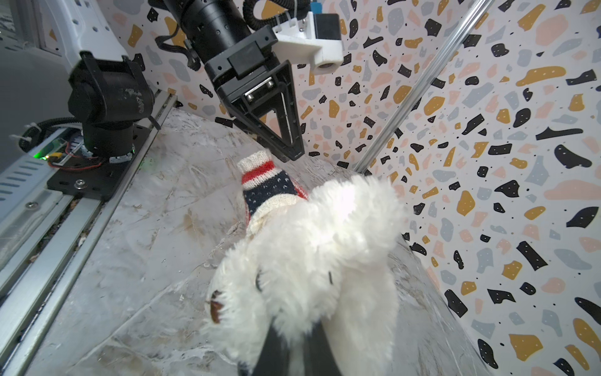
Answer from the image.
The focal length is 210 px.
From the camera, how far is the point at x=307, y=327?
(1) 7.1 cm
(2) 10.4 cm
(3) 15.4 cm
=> (1) 7.1 cm
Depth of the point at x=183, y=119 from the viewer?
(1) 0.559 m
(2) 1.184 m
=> (1) 0.559 m
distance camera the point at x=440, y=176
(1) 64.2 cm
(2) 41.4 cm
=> (1) 64.2 cm
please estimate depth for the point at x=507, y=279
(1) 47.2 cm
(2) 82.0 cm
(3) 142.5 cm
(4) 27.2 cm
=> (1) 47.2 cm
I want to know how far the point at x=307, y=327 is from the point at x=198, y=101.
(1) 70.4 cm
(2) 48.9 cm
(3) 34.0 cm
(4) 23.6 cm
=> (1) 70.4 cm
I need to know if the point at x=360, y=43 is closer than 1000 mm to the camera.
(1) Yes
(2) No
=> (1) Yes
